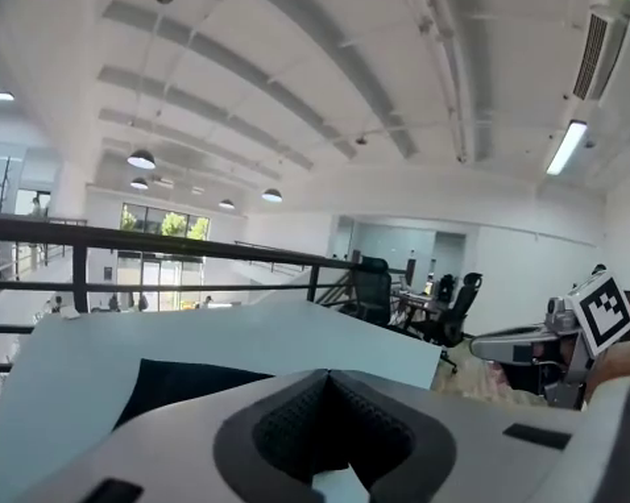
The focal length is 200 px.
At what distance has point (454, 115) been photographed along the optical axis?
2390 millimetres

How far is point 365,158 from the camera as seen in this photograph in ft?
16.218

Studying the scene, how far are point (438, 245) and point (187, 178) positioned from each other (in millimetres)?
8272

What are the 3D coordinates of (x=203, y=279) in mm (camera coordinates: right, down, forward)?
(-4649, 1109, 7732)

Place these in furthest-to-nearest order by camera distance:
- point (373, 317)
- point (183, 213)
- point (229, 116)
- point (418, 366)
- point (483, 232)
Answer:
point (183, 213) → point (229, 116) → point (483, 232) → point (373, 317) → point (418, 366)

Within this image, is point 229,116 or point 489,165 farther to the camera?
point 229,116

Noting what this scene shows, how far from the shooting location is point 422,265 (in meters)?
5.224

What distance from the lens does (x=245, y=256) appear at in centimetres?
110.6

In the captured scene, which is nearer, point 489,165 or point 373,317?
point 373,317

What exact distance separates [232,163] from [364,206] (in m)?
4.465

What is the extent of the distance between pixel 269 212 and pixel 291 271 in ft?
8.542

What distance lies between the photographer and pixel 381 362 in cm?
56.5

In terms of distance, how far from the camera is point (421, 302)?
217.7 centimetres

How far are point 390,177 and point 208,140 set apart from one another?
4895mm

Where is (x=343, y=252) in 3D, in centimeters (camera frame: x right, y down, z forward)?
(91.6, 1.4, 641.8)

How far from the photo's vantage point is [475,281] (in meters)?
1.785

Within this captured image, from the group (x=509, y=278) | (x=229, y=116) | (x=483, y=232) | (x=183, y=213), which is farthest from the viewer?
(x=183, y=213)

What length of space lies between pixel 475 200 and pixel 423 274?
2.517 meters

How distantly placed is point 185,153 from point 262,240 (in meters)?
3.905

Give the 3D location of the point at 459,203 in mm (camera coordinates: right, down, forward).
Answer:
(2945, -1055, 3531)

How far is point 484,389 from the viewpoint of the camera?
142.9 cm

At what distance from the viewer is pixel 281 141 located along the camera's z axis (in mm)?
5087

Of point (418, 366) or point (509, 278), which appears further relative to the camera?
point (509, 278)
